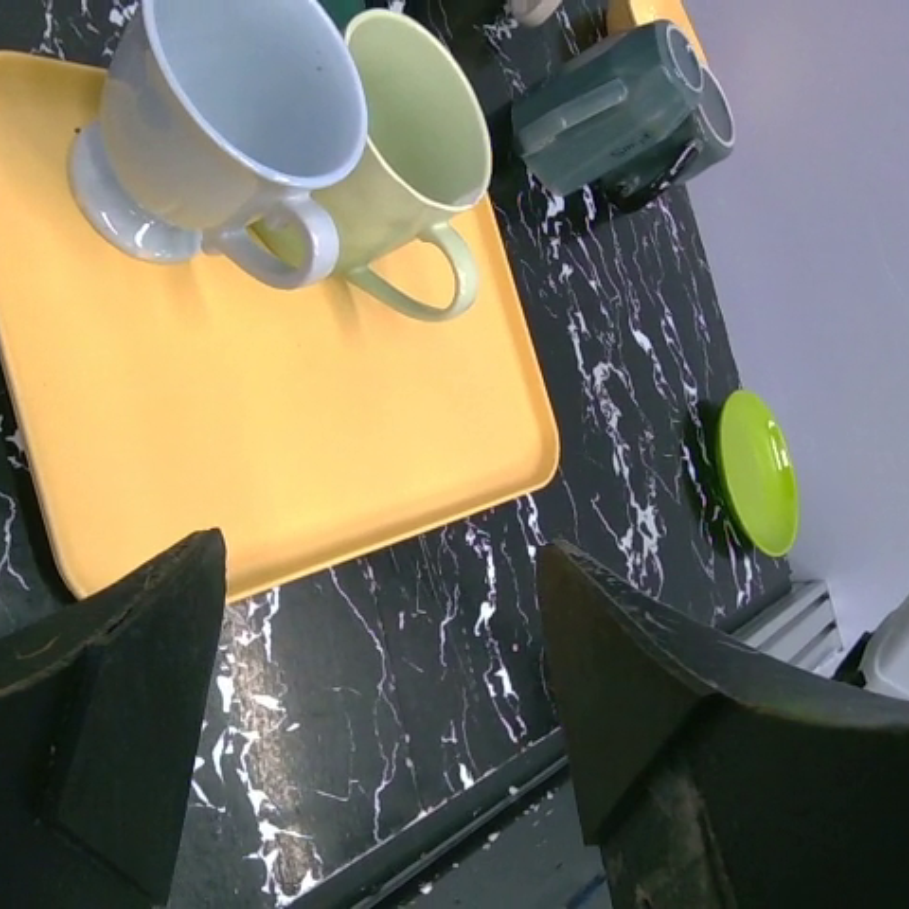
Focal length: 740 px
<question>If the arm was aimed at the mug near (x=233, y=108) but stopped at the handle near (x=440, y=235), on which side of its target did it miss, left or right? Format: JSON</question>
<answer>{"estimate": "right"}</answer>
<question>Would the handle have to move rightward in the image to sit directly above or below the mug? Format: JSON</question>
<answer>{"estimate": "no"}</answer>
